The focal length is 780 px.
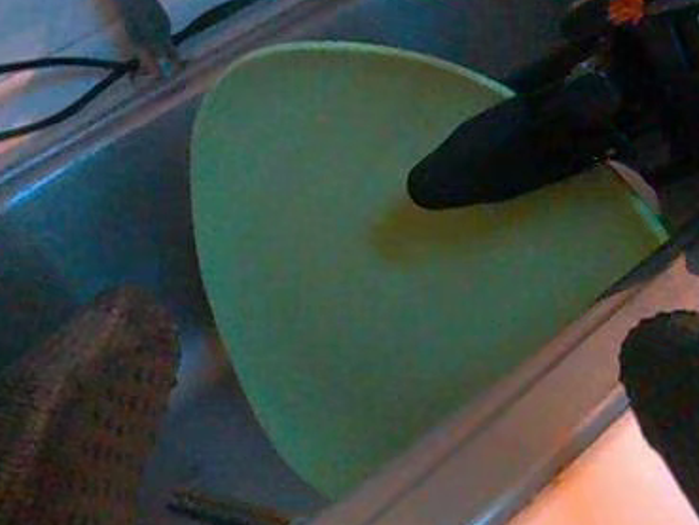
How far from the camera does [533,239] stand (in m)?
0.246

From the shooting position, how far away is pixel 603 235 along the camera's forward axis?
0.223 m

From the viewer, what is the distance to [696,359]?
8.8 centimetres

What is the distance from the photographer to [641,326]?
0.100 meters

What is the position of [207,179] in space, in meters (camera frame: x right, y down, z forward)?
(-0.065, -0.037, 0.352)

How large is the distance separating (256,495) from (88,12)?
345 millimetres

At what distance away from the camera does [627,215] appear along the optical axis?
21.6cm

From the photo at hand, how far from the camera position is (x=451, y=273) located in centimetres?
28.3

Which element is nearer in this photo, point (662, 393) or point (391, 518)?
point (662, 393)

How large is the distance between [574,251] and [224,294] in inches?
7.83

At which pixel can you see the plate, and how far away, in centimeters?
(338, 277), 33.2 centimeters

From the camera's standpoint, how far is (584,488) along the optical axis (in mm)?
148

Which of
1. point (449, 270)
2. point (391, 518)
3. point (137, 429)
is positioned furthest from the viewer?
point (449, 270)

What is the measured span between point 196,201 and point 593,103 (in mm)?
209

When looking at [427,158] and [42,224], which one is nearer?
[427,158]

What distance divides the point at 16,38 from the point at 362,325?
0.341m

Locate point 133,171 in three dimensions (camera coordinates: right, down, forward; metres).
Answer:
(-0.135, -0.056, 0.482)

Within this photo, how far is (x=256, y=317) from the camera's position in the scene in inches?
14.77
